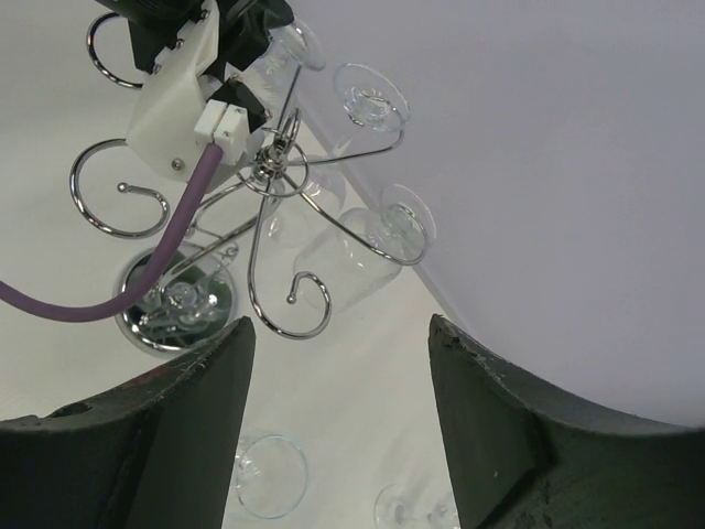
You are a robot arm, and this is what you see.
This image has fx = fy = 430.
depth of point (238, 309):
58.3 cm
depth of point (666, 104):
46.9 cm
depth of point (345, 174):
78.6 cm
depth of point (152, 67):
22.2 cm
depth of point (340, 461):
58.3 cm
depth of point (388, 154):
73.3 cm
